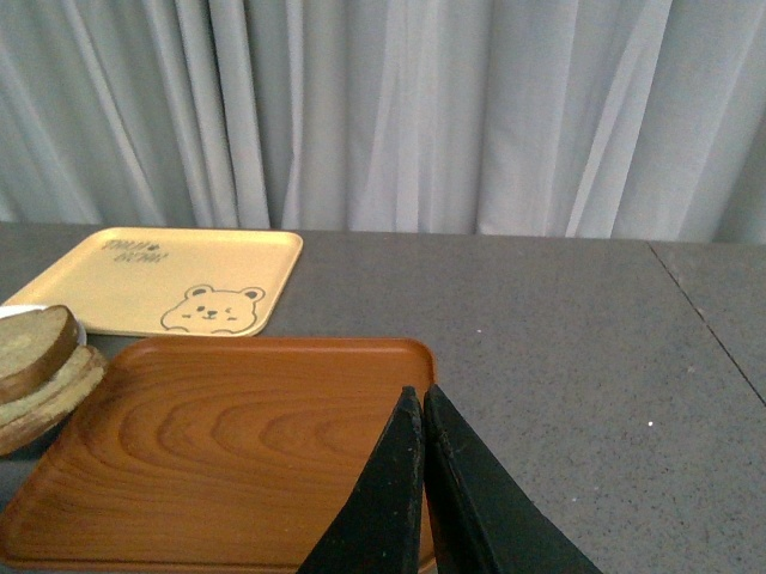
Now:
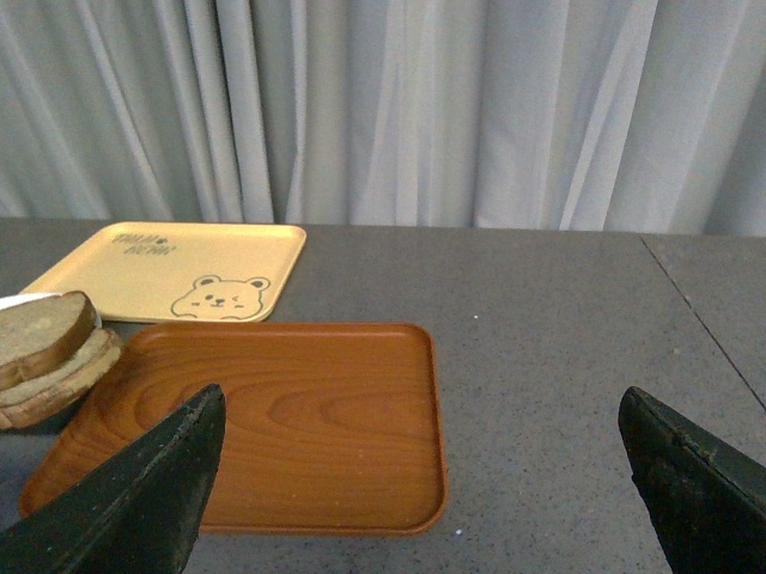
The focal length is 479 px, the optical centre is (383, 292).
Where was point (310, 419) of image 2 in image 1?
[305, 443]
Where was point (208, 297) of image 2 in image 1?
[200, 308]
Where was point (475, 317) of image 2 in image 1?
[479, 331]
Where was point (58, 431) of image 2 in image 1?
[37, 455]
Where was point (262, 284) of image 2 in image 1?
[257, 294]
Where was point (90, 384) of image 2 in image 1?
[70, 408]
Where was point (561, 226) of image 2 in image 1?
[568, 233]
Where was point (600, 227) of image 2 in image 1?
[607, 234]
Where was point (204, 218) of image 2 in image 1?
[197, 222]
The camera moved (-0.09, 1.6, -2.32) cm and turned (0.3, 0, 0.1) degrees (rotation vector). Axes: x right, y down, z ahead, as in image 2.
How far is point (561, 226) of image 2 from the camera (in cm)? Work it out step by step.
Match in image 1: (568, 233)
Lens distortion: small
Corrected for the turn = (568, 233) rotated by (-0.3, 0, -0.1) degrees = (568, 235)
Shift in y = 235 - 226 = 9 px, too small to triangulate
Estimated depth: about 68.1 cm
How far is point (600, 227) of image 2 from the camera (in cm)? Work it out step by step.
Match in image 1: (607, 234)
Lens distortion: small
Corrected for the turn = (607, 234) rotated by (-0.3, 0, -0.1) degrees = (607, 236)
Shift in y = 236 - 227 = 9 px, too small to triangulate
Estimated depth: about 67.5 cm
